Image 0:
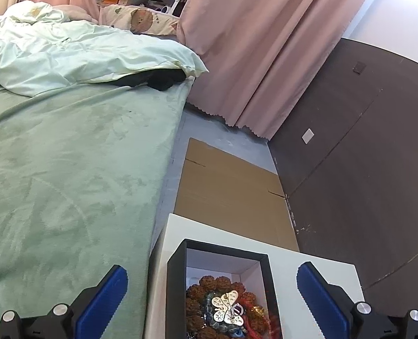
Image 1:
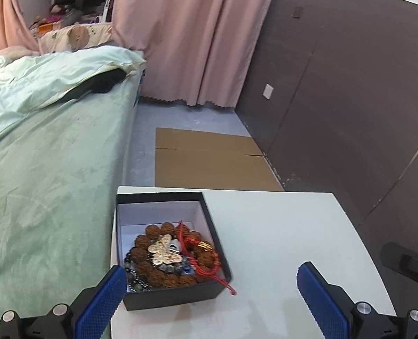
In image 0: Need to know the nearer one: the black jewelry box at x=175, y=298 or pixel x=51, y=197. The black jewelry box at x=175, y=298.
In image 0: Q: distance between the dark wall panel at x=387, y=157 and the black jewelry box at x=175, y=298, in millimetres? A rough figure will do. Roughly 1008mm.
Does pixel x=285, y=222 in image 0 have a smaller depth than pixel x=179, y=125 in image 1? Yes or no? Yes.
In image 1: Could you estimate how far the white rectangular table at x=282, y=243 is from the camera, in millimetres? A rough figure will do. Roughly 303mm.
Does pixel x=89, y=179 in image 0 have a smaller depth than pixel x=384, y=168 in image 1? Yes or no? Yes.
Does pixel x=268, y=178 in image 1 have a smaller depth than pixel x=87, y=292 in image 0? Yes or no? No.
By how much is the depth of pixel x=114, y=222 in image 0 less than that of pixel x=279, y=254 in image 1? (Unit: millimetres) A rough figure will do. 39mm.
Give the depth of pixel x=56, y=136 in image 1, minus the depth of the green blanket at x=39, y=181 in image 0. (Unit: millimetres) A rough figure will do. 158mm.
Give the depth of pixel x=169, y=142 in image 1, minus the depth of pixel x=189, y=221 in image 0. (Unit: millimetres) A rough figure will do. 987mm.
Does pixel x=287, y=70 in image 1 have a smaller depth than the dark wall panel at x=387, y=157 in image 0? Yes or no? No.
